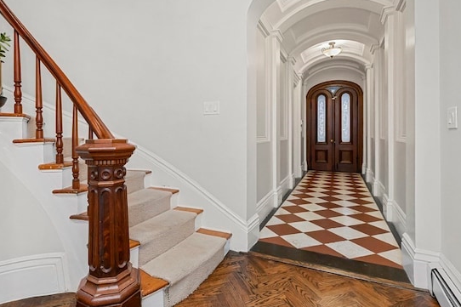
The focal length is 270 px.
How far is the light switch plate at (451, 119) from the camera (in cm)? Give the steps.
Endpoints: (452, 106), (452, 129)
Physical size ≈ 13.0 cm
Apparent size = 129 − 106 = 23 px
Distance from the camera = focal length × physical size / apparent size = 270 × 13.0 / 23 = 152.6 cm
